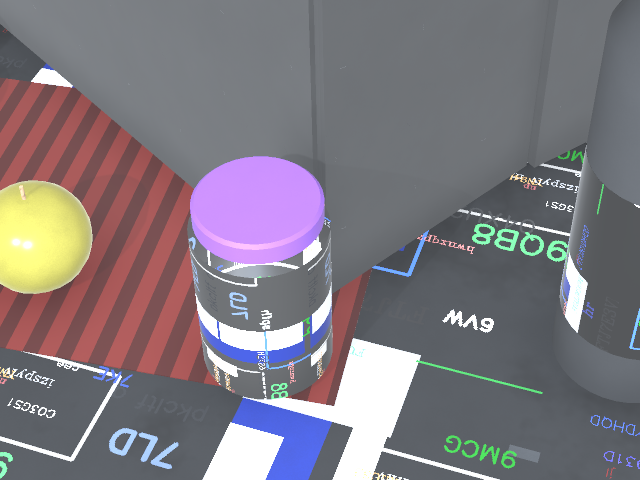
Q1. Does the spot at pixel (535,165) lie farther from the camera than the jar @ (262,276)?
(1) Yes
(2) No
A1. 1

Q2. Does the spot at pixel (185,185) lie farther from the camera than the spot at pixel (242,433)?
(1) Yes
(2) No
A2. 1

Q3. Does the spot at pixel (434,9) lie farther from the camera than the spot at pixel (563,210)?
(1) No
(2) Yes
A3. 1

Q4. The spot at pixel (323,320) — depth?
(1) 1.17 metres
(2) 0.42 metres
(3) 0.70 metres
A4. 3

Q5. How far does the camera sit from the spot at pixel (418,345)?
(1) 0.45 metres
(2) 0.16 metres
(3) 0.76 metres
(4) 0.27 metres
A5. 3

